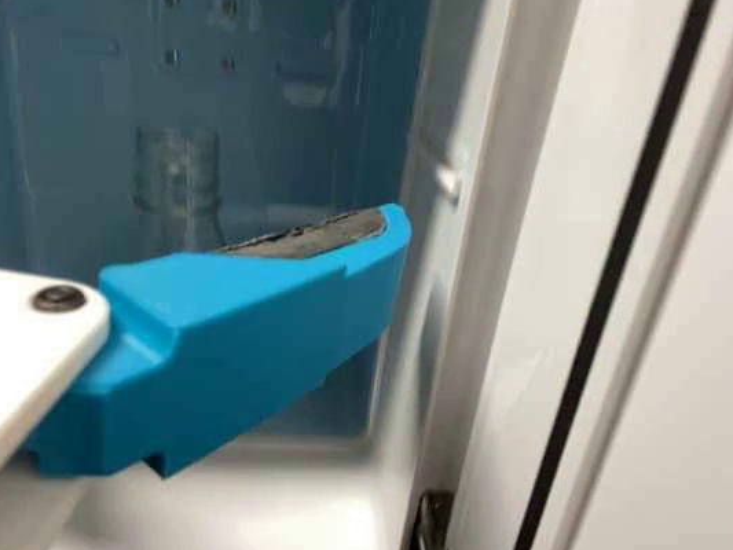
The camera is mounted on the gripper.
Given the surface at (674, 494) and the surface at (0, 176), the farther one from the lens is the surface at (0, 176).
The distance from the camera to the surface at (8, 118) comes out to 32.6 cm.
The camera is separated from the surface at (334, 167) by 36.2 cm.
The actual distance between the surface at (347, 94) and the surface at (8, 118) is close to 18.5 cm.
